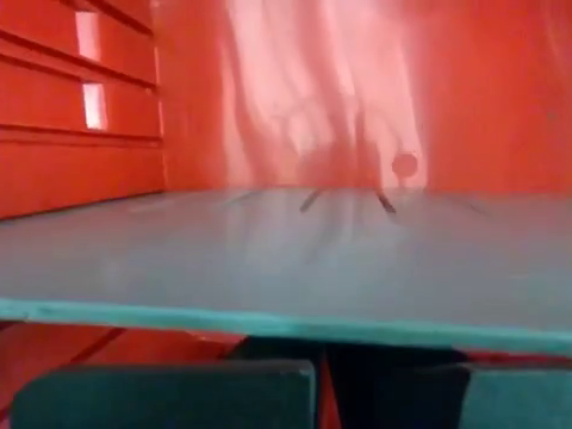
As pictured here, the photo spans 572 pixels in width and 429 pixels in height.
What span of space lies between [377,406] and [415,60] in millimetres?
203

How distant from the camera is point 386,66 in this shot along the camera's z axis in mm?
219

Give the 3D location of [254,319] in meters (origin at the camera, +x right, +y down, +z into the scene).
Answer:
(-0.005, 0.018, 0.066)

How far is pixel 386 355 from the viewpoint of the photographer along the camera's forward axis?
6.1cm

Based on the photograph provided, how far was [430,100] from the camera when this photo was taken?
0.22 m

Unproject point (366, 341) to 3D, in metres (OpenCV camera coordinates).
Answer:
(0.013, 0.021, 0.064)

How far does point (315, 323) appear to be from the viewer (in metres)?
0.06

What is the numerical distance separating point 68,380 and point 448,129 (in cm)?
22.9

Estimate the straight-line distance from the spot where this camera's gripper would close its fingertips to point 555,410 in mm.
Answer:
74

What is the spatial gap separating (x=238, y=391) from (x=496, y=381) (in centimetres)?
2.4

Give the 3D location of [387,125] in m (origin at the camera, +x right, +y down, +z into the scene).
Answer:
(0.060, -0.052, 0.228)

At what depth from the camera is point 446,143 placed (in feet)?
0.74

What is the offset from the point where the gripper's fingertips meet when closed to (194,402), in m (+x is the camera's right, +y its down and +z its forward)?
(-0.019, -0.001, -0.072)

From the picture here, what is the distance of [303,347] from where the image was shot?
0.06m

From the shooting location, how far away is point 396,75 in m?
0.22

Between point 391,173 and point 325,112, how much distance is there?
5.3cm

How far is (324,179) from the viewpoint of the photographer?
0.794ft

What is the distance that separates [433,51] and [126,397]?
22.9 cm

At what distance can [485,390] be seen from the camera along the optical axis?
3.6cm
